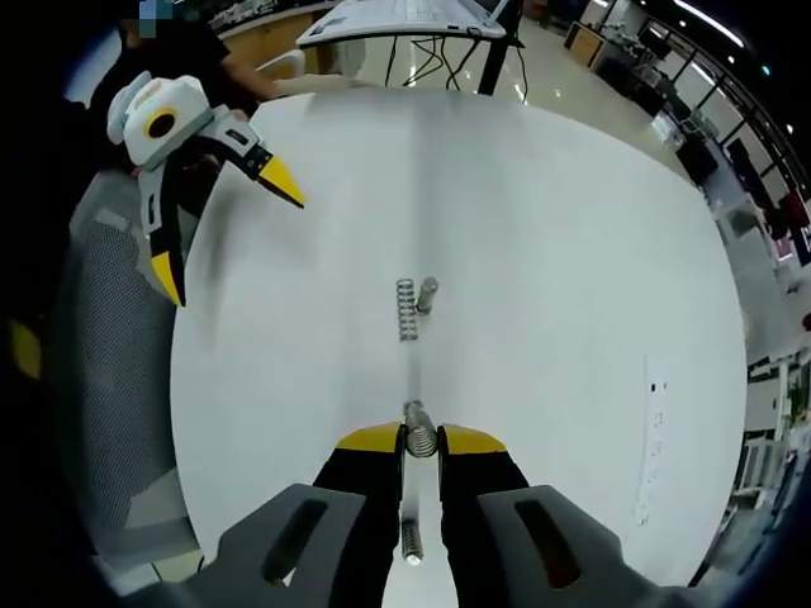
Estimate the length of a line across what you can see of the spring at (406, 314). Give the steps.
Real size ≈ 5.5 cm
Edges: (404, 279), (408, 339)
Apparent size = sqrt((408 - 404)^2 + (339 - 279)^2) = 60 px
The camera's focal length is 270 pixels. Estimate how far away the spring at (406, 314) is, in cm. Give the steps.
Distance from the camera = focal length * real size / apparent size = 270 * 5.5 / 60 = 24.8 cm
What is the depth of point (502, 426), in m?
0.218
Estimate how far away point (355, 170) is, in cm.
27.7
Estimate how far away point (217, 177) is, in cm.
27.4
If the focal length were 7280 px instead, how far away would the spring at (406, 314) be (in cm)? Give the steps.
Distance from the camera = focal length * real size / apparent size = 7280 * 5.5 / 60 = 667.3 cm
